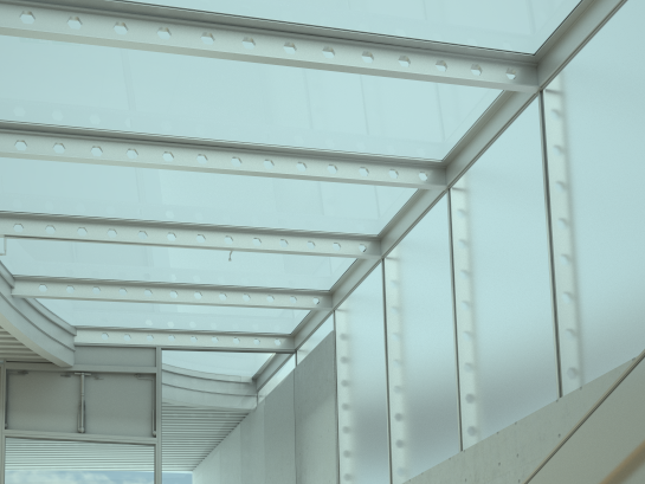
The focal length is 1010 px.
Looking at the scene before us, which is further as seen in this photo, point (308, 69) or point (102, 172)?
point (102, 172)

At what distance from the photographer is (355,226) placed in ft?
36.9

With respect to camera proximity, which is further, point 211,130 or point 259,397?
point 259,397

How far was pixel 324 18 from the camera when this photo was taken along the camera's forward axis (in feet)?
25.8

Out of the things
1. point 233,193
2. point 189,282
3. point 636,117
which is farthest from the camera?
point 189,282

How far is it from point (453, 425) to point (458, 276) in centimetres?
137

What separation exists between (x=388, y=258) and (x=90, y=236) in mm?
3155

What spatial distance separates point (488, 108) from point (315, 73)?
1.62 meters

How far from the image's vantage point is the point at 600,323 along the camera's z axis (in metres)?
7.14

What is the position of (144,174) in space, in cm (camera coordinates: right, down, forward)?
(-162, -57, 980)

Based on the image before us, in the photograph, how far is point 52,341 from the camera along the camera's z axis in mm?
12923

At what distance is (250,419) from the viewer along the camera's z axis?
45.4 feet

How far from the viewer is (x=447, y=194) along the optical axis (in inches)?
394

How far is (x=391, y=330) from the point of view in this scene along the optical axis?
1100cm

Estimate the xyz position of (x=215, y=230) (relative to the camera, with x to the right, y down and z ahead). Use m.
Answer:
(-1.11, -0.09, 11.01)

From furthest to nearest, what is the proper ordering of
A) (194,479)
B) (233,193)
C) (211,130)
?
1. (194,479)
2. (233,193)
3. (211,130)

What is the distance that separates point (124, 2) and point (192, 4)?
1.48 feet

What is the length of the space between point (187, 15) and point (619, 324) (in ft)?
12.0

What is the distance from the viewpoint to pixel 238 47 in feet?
25.6

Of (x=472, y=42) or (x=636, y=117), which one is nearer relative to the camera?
(x=636, y=117)

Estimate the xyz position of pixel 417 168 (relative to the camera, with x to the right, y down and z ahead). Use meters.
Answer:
(0.89, -0.64, 10.01)

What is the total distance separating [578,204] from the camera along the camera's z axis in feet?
25.3

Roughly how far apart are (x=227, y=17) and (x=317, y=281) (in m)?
5.30
